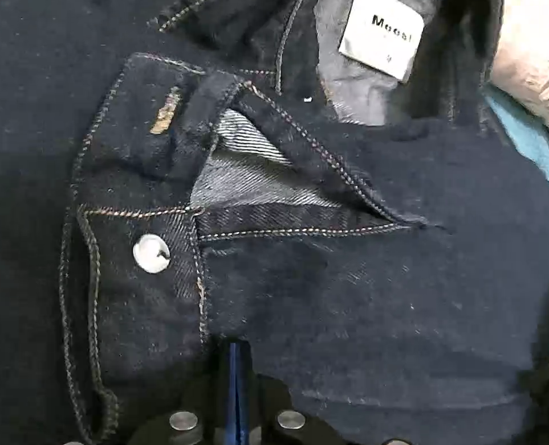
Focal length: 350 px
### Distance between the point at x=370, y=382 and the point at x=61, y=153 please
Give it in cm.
14.7

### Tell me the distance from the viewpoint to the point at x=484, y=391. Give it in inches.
6.2

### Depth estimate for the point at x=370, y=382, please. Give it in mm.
130

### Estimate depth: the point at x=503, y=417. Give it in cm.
16.1

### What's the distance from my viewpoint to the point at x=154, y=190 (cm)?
11.6

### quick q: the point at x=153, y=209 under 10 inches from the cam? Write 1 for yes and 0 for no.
1

